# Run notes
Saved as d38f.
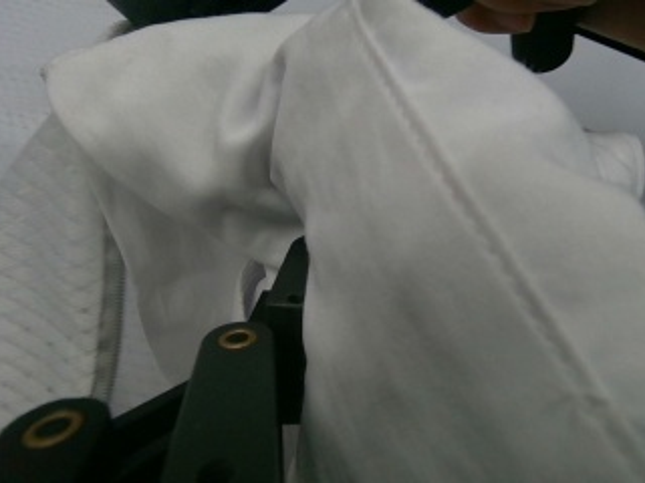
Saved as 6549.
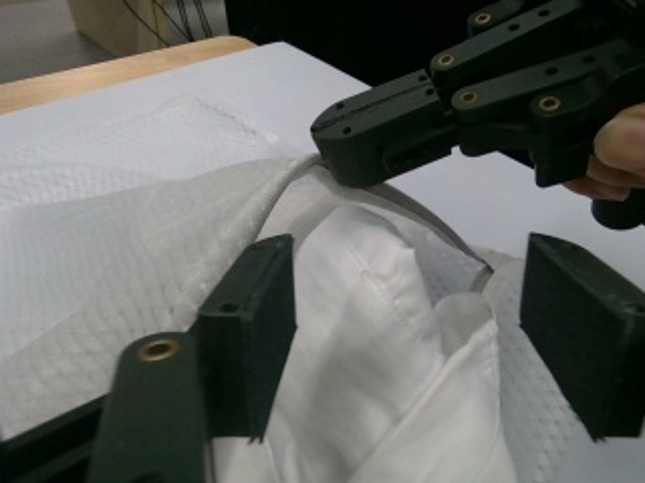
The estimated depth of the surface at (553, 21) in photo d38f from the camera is 14.4 cm.
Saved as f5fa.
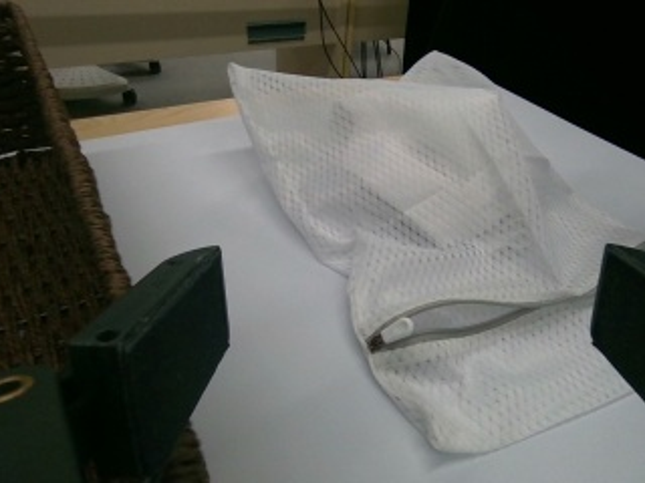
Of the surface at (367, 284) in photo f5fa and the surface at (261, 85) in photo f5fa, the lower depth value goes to the surface at (367, 284) in photo f5fa.
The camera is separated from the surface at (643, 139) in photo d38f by 26.1 cm.
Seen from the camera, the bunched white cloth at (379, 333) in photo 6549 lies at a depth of 13.4 cm.
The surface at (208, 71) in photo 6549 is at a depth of 44.2 cm.
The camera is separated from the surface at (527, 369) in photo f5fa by 25.3 cm.
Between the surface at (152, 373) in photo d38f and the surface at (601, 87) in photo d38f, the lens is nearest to the surface at (152, 373) in photo d38f.
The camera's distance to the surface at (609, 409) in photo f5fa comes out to 23.4 cm.
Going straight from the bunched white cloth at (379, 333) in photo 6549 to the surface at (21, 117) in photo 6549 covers 35.9 cm.
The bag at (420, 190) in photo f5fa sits 31.8 cm from the camera.
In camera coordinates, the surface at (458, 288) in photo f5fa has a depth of 29.1 cm.
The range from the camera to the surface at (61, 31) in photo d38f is 29.8 cm.
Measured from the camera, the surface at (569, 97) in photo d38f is 27.8 cm away.
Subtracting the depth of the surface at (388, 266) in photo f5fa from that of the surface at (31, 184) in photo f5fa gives 5.9 cm.
